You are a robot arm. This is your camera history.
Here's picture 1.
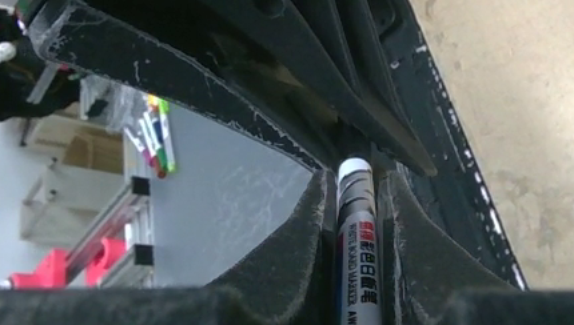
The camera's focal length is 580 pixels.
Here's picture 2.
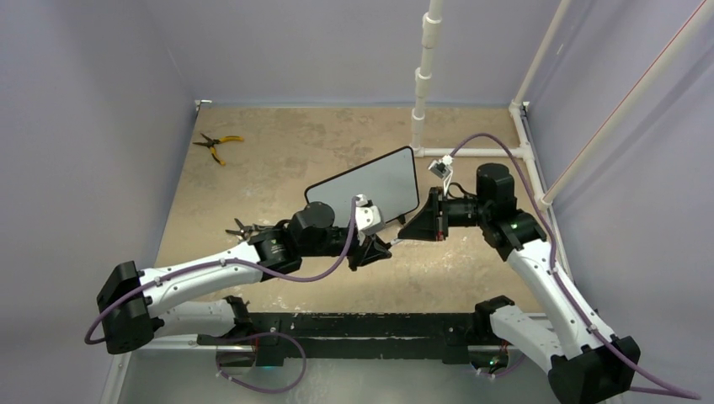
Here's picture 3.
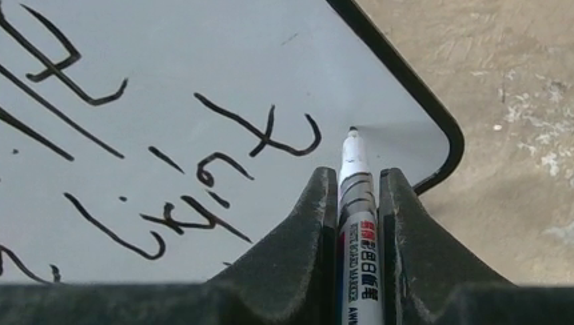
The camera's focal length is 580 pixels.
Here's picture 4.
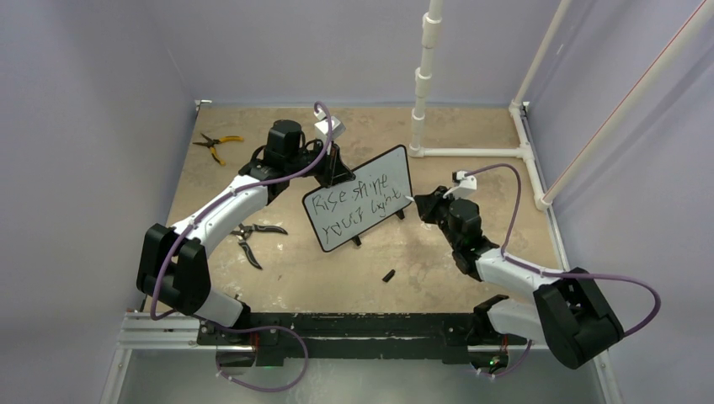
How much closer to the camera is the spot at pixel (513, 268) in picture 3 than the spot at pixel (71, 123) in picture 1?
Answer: 2778 millimeters
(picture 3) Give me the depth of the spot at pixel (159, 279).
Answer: 252 millimeters
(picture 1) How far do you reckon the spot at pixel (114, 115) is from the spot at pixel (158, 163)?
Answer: 242 millimeters
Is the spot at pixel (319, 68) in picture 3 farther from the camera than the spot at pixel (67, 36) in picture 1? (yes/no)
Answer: yes
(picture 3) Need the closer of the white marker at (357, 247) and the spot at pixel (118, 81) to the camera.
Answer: the white marker at (357, 247)
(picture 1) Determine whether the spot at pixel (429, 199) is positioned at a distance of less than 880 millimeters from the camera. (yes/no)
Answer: yes
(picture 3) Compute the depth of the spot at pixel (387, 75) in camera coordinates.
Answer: 190 millimeters
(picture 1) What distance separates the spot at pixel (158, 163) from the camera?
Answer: 854 millimeters
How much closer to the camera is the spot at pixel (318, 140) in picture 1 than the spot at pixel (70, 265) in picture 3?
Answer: 57 millimeters
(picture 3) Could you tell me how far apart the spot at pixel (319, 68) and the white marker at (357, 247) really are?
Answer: 85 millimeters
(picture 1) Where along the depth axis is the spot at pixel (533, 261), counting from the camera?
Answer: 368 millimeters
